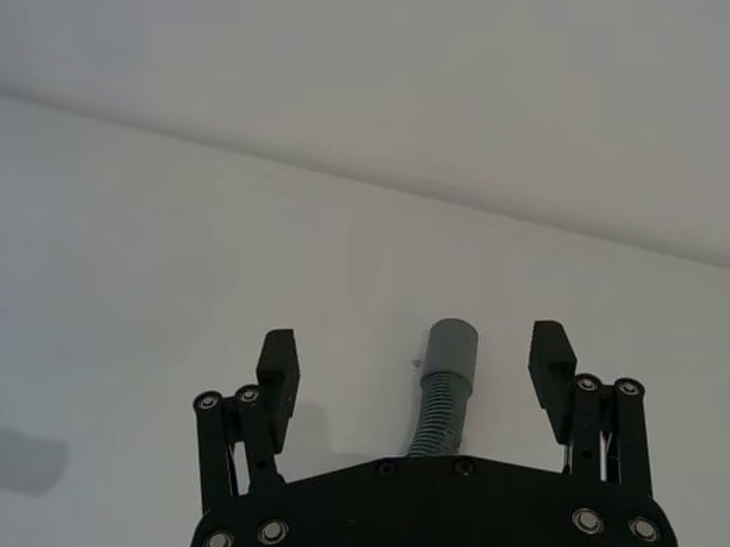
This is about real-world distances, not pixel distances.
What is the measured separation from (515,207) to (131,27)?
12.84 inches

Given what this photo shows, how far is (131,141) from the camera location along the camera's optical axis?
1.540 feet

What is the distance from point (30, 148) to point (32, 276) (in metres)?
0.17

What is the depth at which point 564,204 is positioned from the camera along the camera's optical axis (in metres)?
0.39

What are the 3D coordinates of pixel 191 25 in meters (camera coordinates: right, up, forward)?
(-0.127, 0.183, 0.408)

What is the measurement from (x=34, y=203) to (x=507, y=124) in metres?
0.34

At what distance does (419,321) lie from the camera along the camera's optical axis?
333 mm

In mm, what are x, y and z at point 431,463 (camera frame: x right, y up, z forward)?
(14, -40, 115)

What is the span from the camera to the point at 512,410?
0.28 meters

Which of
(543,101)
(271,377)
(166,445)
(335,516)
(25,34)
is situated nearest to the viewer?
(335,516)

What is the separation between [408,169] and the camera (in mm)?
420

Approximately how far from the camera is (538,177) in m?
0.38

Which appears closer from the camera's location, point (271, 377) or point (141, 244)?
point (271, 377)

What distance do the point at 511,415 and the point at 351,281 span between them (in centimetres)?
13.3

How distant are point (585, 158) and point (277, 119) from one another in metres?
0.23

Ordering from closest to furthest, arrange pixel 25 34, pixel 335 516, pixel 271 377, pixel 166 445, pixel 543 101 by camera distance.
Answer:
pixel 335 516 → pixel 271 377 → pixel 166 445 → pixel 543 101 → pixel 25 34

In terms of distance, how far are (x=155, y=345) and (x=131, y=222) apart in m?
0.12

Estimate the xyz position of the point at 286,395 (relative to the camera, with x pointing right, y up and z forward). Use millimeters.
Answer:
(-22, -35, 156)

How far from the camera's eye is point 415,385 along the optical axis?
0.30m

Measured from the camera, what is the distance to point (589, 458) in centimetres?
12.9

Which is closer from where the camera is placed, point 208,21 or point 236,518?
point 236,518

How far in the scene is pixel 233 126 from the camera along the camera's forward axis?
457 millimetres

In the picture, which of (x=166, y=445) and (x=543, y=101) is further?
(x=543, y=101)
